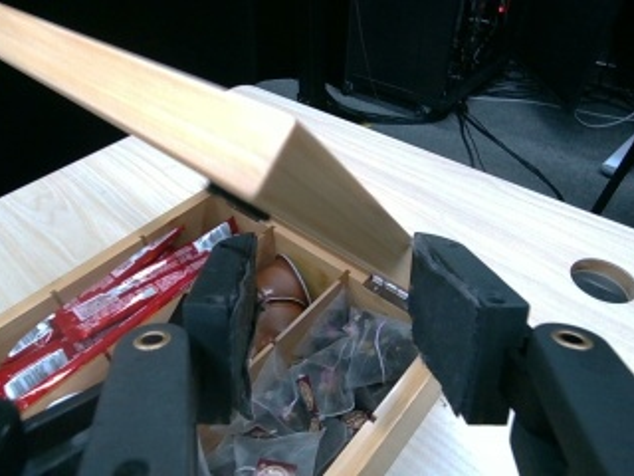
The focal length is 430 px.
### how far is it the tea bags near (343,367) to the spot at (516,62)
I get 215.9 centimeters.

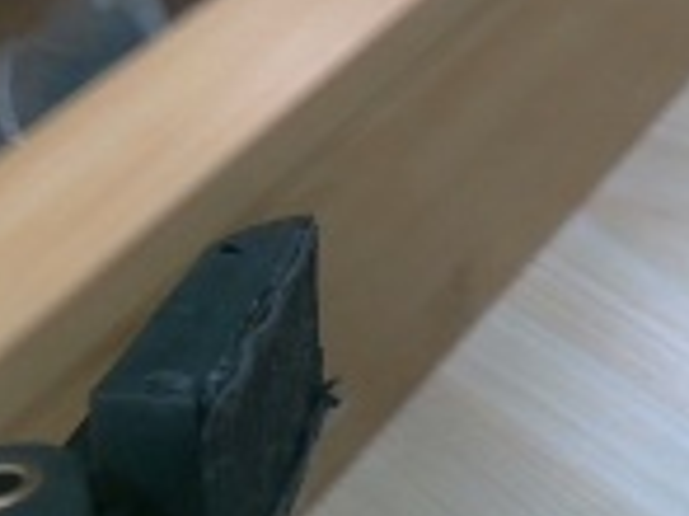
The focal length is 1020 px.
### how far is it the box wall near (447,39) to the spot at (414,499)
I get 8.5 centimeters.

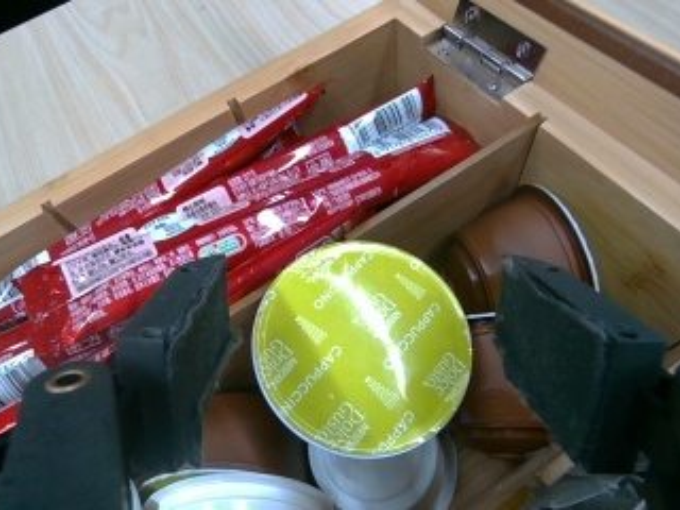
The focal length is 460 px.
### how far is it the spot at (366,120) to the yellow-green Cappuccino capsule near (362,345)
I get 8.4 centimeters.

